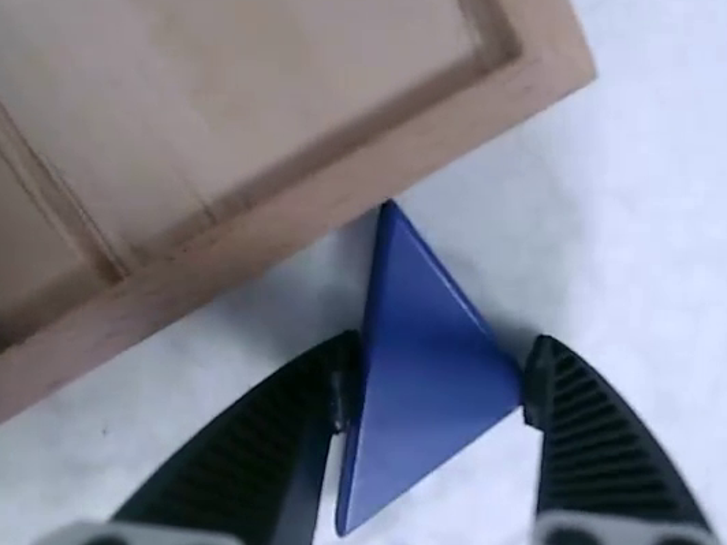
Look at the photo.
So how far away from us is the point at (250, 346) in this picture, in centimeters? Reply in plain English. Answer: The camera sees the point at (250, 346) at a depth of 11.4 cm.
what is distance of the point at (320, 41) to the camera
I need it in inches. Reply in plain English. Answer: Measured from the camera, the point at (320, 41) is 3.7 in away.
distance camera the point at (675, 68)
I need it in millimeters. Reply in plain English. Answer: From the lens, the point at (675, 68) is about 98 mm away.
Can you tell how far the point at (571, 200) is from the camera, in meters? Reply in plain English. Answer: From the lens, the point at (571, 200) is about 0.104 m away.
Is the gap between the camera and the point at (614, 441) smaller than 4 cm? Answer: no
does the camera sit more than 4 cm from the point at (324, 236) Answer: yes
